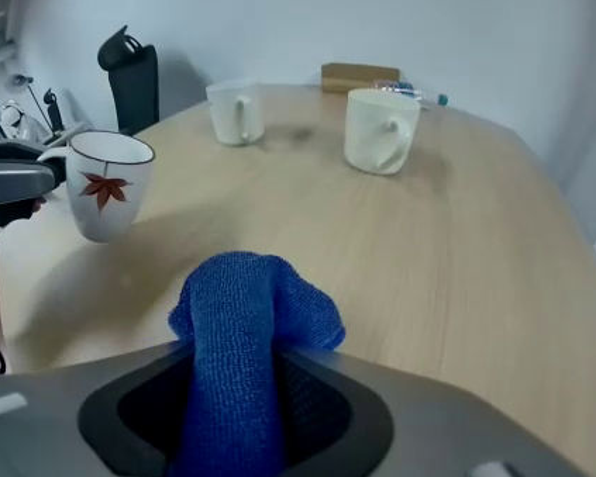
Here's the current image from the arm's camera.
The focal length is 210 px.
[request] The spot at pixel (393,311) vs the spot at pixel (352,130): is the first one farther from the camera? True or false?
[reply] False.
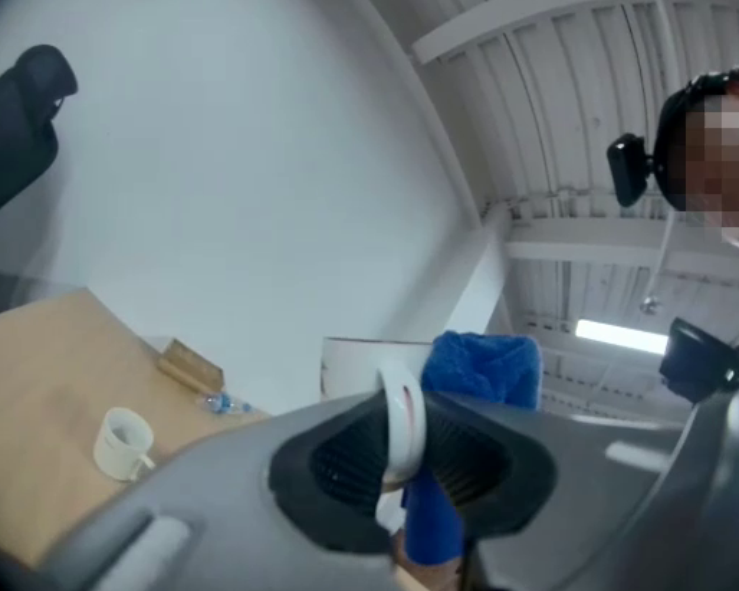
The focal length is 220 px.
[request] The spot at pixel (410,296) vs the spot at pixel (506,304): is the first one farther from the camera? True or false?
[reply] False.
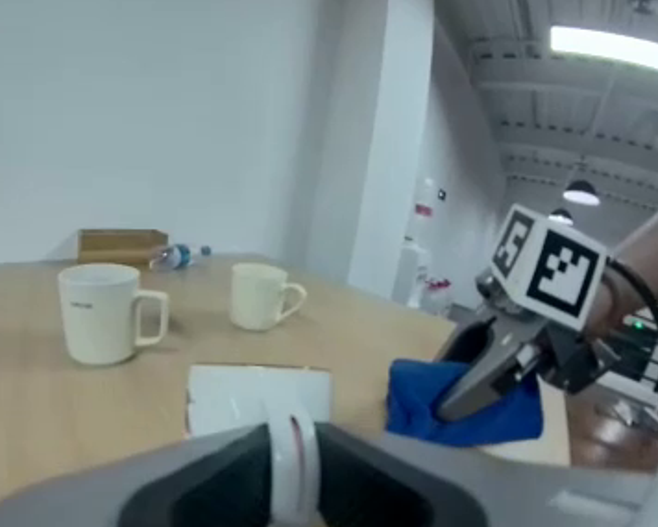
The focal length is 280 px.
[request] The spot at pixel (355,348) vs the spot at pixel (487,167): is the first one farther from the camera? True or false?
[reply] False.
